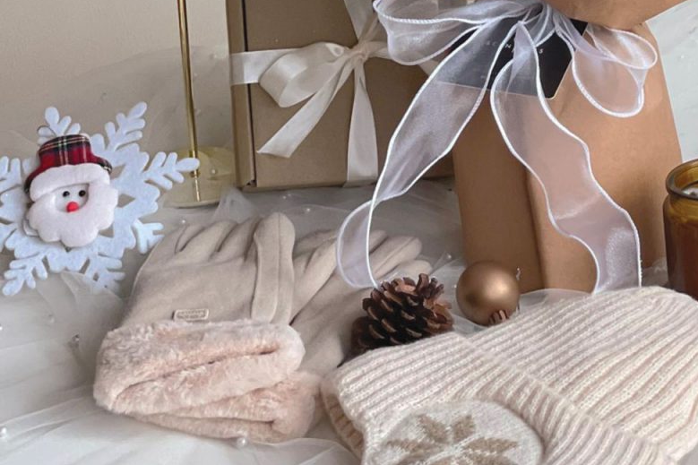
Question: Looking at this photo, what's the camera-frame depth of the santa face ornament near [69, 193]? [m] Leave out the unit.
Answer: 1.238

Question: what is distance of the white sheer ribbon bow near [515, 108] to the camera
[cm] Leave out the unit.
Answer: 122.2

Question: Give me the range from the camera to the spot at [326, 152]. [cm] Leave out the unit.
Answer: 135.8

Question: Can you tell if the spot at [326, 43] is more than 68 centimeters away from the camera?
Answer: Yep

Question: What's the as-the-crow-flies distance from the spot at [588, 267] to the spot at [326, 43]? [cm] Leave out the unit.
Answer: 23.5

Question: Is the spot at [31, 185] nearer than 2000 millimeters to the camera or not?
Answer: Yep

